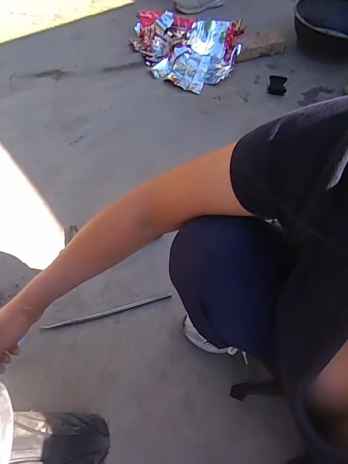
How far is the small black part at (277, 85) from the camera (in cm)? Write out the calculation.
Edges: (277, 75), (277, 95)
Real span ≈ 7.8 cm
Span in the image = 95 - 75 = 20 px
Focal length ≈ 310 px
Depth = focal length * real span / span in the image = 310 * 7.8 / 20 = 120.9 cm
